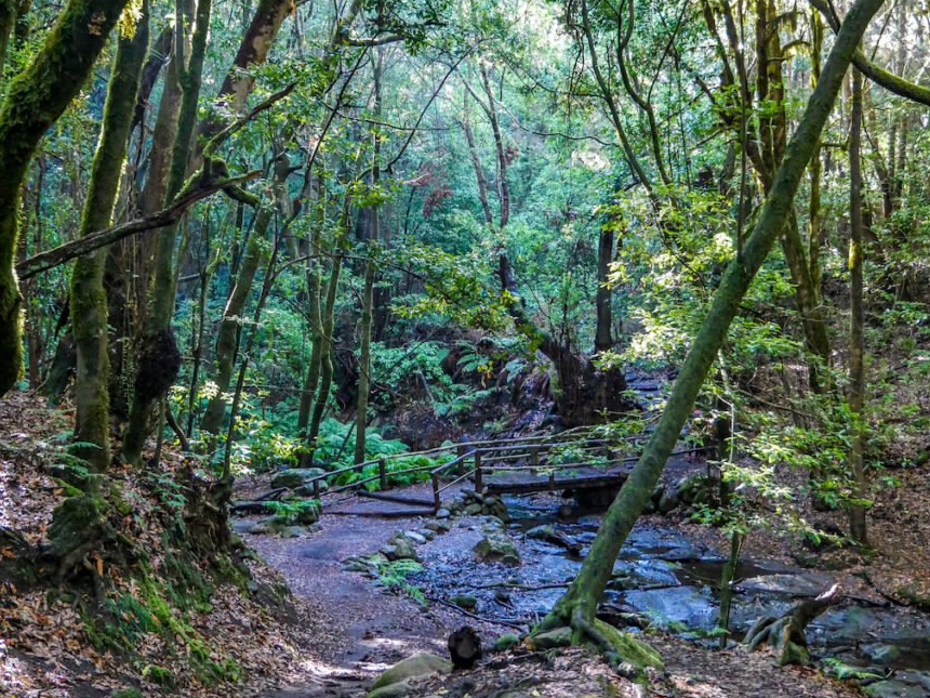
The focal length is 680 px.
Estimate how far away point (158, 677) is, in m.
5.227
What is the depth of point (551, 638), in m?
5.182
